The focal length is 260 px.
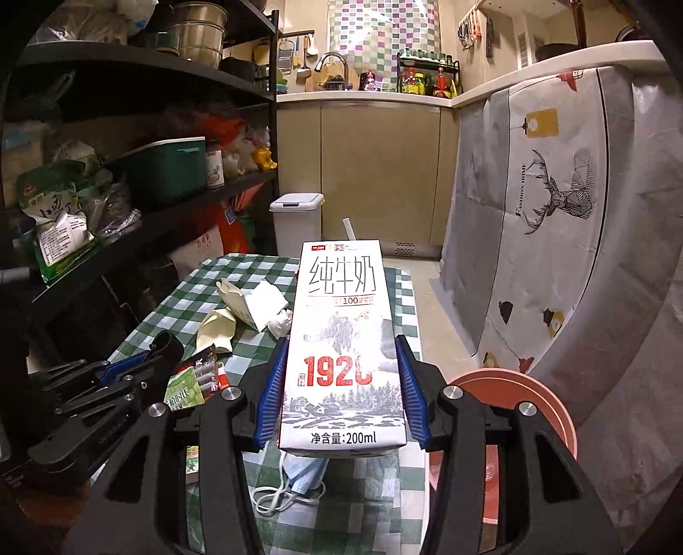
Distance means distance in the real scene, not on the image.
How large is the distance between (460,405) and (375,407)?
1.32 inches

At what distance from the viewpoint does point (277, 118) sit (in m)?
1.039

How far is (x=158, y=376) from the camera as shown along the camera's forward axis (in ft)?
0.501

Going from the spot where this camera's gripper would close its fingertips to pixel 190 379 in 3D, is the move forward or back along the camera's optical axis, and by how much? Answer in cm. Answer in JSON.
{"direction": "forward", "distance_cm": 11.4}

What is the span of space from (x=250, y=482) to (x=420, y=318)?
0.844m

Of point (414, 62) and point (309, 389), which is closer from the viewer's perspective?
point (309, 389)

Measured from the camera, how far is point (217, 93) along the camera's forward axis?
2.225 ft

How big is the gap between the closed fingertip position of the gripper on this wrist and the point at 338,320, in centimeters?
2.2

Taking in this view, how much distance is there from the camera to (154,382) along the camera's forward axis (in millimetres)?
147

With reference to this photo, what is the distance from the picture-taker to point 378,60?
4.265 feet

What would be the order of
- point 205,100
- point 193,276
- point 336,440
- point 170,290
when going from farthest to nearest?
point 205,100, point 170,290, point 193,276, point 336,440

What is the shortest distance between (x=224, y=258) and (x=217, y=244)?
0.684ft

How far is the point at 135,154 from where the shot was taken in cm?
41.9

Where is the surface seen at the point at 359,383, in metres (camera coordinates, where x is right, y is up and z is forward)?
(0.007, -0.041, 0.097)

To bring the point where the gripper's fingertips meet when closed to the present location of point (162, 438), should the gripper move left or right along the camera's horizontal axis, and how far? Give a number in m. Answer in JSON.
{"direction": "left", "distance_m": 0.052}

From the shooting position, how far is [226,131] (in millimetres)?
733

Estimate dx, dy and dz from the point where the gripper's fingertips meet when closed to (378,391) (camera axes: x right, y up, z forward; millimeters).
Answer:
(13, -7, -35)

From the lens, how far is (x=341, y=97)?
966 millimetres

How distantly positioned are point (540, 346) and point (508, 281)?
0.198 metres

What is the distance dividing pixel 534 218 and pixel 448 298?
24.58 inches

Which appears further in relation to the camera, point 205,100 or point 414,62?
point 414,62

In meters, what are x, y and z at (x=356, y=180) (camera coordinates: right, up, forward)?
(0.070, 0.470, 1.177)

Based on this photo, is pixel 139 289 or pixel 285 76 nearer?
pixel 139 289

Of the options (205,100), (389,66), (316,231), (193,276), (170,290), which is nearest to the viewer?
(193,276)

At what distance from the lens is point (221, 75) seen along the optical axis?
0.532m

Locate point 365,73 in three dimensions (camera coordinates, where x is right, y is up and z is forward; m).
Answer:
(0.156, 1.357, 1.322)

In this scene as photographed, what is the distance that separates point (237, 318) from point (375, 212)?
38.85 inches
